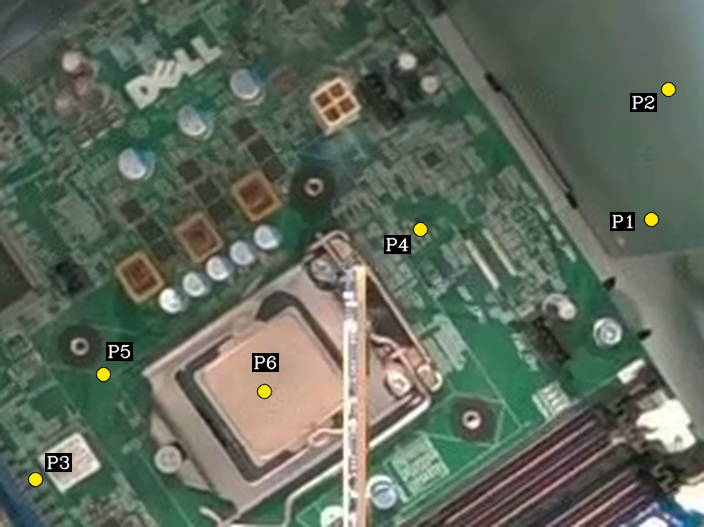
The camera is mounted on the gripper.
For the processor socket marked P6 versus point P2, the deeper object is the processor socket marked P6.
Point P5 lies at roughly 254 mm from the camera.
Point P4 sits 263 mm from the camera.
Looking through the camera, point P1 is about 234 mm away.
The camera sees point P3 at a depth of 252 mm.
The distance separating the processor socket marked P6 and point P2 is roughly 123 mm.
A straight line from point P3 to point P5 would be 34 mm long.
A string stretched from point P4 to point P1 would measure 59 mm.
